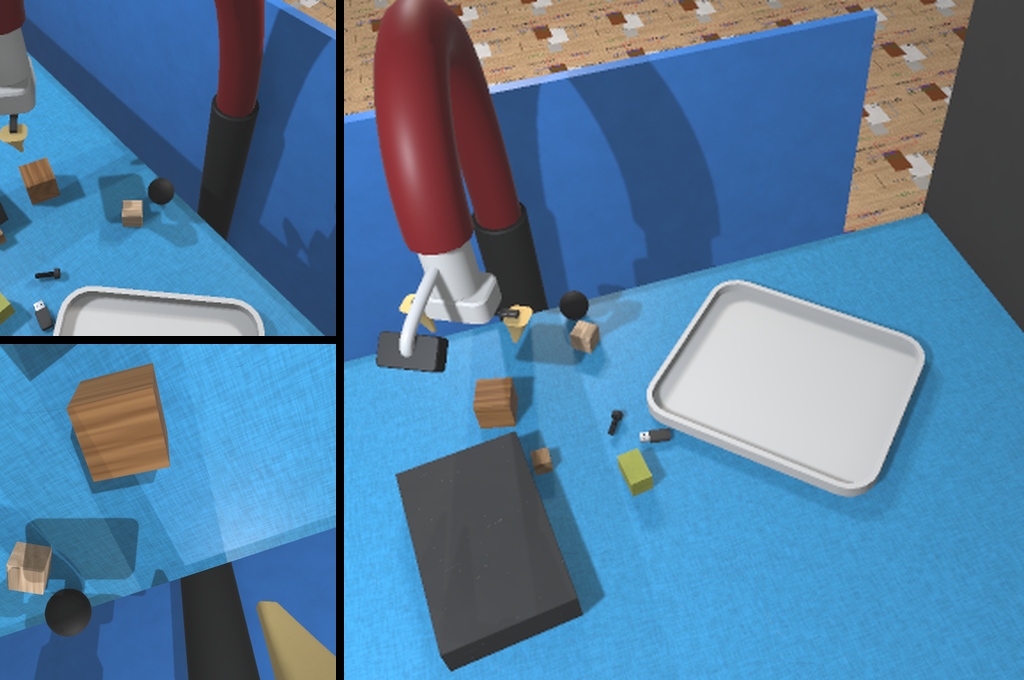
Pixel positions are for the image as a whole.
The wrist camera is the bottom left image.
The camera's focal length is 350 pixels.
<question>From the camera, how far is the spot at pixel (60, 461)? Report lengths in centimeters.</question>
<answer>Estimated at 25.1 centimeters.</answer>
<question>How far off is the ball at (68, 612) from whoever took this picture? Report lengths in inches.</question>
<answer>It's roughly 11.9 inches from the lens.</answer>
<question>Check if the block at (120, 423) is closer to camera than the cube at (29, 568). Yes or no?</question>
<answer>yes</answer>
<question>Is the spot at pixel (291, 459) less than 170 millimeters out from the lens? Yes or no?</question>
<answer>no</answer>
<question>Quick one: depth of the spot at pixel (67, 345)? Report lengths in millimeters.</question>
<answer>I'd estimate 205 millimeters.</answer>
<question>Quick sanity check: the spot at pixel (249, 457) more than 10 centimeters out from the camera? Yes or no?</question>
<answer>yes</answer>
